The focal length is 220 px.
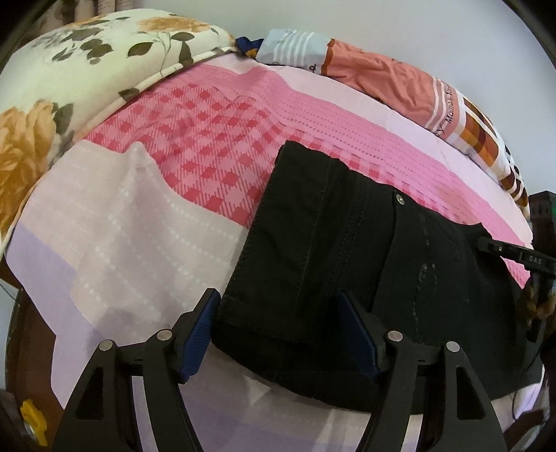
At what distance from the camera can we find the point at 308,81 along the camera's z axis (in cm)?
35.0

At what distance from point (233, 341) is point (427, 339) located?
147mm

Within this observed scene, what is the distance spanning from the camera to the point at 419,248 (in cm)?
14.9

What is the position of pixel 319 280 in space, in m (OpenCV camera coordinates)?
(0.024, 0.031, 0.120)

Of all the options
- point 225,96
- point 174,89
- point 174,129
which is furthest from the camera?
point 225,96

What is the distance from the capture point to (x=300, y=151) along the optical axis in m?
0.148

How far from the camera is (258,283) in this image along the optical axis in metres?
0.109

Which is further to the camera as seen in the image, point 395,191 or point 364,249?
point 395,191

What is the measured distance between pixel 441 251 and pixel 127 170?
0.911ft

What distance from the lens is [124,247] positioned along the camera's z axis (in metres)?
0.107

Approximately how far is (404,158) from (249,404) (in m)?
0.348

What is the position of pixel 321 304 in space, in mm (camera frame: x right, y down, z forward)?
(24, 44, 115)

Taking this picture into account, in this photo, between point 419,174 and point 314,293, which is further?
point 419,174

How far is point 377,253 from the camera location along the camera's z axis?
137mm

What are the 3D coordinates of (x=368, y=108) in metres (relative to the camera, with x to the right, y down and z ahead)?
(0.176, -0.233, 0.350)

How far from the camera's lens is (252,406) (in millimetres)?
96

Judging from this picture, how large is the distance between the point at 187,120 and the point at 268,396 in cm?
26.8

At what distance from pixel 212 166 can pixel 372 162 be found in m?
0.191

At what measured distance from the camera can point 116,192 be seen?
12.1 cm

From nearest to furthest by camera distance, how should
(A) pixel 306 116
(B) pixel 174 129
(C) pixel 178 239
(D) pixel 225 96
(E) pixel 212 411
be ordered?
(E) pixel 212 411
(C) pixel 178 239
(B) pixel 174 129
(D) pixel 225 96
(A) pixel 306 116

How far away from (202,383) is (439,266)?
0.206 metres

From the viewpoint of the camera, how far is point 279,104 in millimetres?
278
